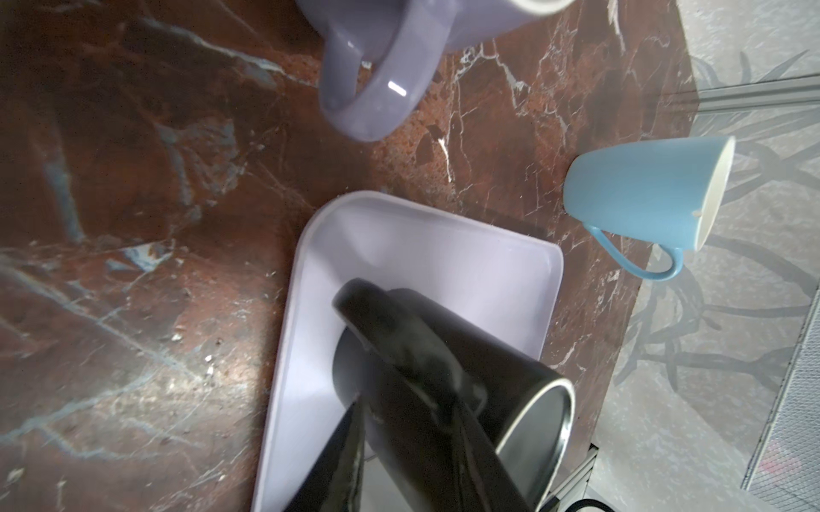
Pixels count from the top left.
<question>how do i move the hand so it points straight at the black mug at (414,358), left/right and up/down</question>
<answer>0.2 centimeters right and 1.4 centimeters up to line up with the black mug at (414,358).</answer>
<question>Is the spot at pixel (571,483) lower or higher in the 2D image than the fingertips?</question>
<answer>In the 2D image, the spot at pixel (571,483) appears lower than the fingertips.</answer>
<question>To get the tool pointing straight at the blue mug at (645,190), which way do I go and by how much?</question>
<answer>Roughly 18.8 centimeters right and 2.7 centimeters up.</answer>
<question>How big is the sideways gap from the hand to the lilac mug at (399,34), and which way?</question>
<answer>0.2 centimeters left.</answer>
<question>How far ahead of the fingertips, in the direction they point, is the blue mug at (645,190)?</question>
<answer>About 16.2 centimeters, forward only.</answer>
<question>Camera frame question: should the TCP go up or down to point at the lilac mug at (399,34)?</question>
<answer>Camera frame says up.</answer>
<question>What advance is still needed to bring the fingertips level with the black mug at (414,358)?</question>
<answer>Something like 1.1 centimeters.</answer>
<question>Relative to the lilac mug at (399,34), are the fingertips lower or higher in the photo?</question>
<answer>In the photo, the fingertips appear lower than the lilac mug at (399,34).</answer>
